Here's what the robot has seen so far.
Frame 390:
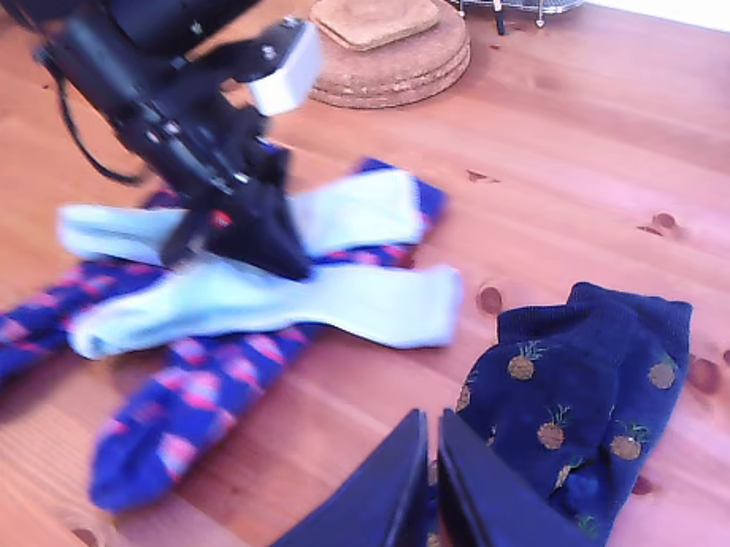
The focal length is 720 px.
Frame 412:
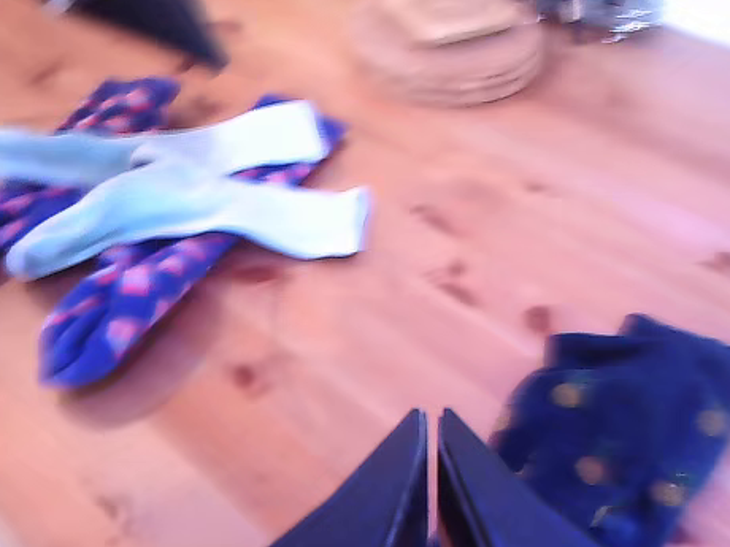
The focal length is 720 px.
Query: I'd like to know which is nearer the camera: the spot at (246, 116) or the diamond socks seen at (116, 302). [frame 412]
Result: The diamond socks seen at (116, 302)
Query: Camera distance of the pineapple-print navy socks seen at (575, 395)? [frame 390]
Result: 37.1cm
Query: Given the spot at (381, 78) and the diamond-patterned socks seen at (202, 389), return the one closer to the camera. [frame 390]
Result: The diamond-patterned socks seen at (202, 389)
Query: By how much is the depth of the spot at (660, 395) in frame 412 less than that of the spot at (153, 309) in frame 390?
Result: 7.5cm
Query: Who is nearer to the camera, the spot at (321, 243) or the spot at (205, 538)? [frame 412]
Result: The spot at (205, 538)
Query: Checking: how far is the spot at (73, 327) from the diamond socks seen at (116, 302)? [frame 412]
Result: 2.6cm
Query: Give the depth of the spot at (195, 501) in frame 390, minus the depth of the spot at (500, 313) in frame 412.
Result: -7.3cm
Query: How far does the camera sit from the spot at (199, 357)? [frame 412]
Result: 43.6cm
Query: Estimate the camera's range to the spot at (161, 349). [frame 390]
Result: 46.0cm
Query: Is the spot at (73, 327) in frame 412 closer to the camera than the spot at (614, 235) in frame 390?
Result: Yes
